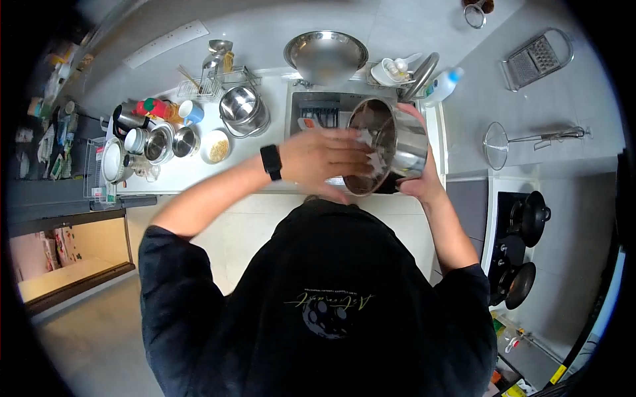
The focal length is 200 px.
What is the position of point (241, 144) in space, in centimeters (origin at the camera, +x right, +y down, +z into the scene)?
(-32.3, -23.1, 78.2)

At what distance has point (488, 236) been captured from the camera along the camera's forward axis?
2.652 ft

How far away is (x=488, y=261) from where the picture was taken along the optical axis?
2.600 feet

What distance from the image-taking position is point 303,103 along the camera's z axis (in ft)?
2.800

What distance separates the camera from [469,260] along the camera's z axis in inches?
12.25

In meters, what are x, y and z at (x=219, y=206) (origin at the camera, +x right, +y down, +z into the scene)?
(-0.159, 0.011, 0.299)

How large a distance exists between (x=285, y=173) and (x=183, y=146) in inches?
27.63

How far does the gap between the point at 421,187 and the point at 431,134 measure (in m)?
0.734

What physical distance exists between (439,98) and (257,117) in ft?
2.453

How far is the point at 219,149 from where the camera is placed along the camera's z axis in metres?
0.751

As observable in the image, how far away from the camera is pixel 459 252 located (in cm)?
31.5

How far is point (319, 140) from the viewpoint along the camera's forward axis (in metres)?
0.295

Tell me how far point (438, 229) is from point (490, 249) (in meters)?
0.877

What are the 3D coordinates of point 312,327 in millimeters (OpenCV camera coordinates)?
(-7, 150, 206)

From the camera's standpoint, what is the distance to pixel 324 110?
936mm

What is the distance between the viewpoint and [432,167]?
10.58 inches
